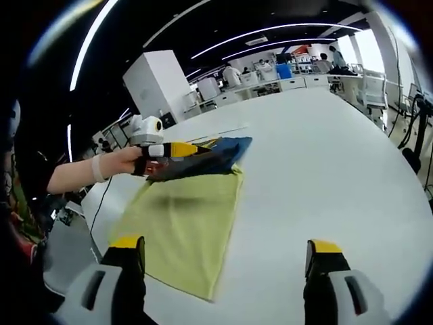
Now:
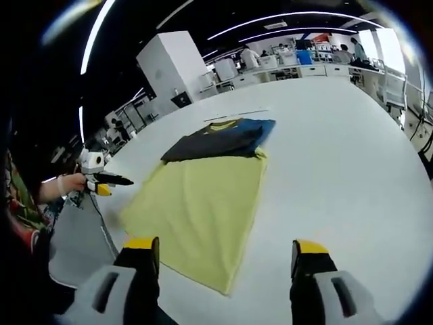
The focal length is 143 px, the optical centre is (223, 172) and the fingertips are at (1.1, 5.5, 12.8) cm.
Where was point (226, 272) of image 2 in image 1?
[208, 280]
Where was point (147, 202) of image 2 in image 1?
[133, 219]
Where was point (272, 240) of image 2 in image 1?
[250, 251]
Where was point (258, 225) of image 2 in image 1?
[235, 237]
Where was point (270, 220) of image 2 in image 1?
[247, 231]
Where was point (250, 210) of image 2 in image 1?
[228, 223]
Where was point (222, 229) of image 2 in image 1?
[202, 241]
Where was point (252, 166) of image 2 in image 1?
[229, 182]
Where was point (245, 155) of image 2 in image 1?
[222, 172]
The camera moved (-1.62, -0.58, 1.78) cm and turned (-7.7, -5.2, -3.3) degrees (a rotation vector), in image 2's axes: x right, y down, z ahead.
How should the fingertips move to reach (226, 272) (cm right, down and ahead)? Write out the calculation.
Match in image 1: (208, 280)
Lens distortion: too large to triangulate
Depth by eye ≈ 13.7 cm
Right of the camera ≈ 0.4 cm
Down from the camera ≈ 11.6 cm
From the fingertips = (right, down, depth) - fingertips = (0.4, 11.6, 13.7) - (1.1, 5.5, 12.8) = (-0.7, 6.1, 0.9) cm
Between the fingers? no
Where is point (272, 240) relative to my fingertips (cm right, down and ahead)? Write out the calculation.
Match in image 1: (250, 251)
Lens distortion: too large to triangulate
Depth by eye ≈ 14.8 cm
Right of the camera ≈ 5.7 cm
Down from the camera ≈ 8.0 cm
From the fingertips = (right, down, depth) - fingertips = (5.7, 8.0, 14.8) - (1.1, 5.5, 12.8) = (4.6, 2.5, 2.0) cm
Between the fingers? no
